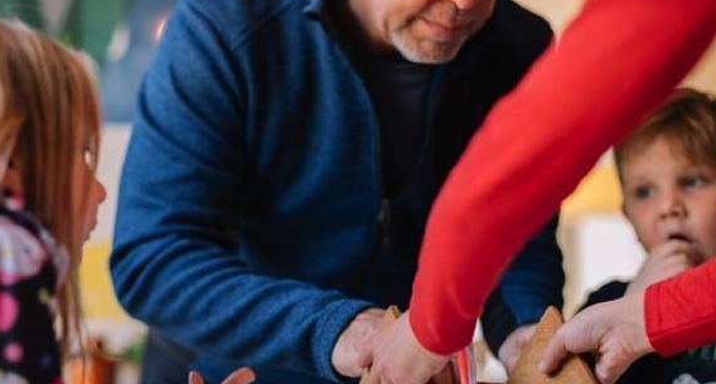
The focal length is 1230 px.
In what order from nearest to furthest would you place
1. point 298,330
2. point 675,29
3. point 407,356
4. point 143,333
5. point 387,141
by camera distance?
point 675,29 < point 407,356 < point 298,330 < point 387,141 < point 143,333

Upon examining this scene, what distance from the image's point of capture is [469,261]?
0.81 metres

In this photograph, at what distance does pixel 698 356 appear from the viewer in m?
1.44

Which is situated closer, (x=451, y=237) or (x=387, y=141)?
(x=451, y=237)

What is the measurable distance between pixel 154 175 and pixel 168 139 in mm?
46

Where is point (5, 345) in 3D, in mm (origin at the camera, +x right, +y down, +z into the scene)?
(-239, 104, 828)

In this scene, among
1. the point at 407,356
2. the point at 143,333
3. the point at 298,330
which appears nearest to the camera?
the point at 407,356

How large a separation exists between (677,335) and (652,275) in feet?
1.42

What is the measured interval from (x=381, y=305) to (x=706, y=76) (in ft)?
3.32

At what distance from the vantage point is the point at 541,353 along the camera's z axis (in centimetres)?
117

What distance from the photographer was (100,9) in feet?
11.0

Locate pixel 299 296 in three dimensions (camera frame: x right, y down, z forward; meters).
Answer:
(-0.06, 0.11, 1.27)

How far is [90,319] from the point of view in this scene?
3.33 metres

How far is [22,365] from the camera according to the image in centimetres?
83

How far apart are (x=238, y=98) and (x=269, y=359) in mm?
310

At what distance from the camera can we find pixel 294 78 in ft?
4.75

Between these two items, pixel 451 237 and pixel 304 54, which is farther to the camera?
pixel 304 54

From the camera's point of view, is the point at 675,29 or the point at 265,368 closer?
the point at 675,29

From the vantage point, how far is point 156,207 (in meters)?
1.38

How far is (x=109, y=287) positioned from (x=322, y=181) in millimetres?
1957

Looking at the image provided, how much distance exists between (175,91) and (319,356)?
382mm

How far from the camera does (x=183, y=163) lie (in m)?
1.39

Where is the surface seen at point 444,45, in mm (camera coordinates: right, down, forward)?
(99, -168, 1415)
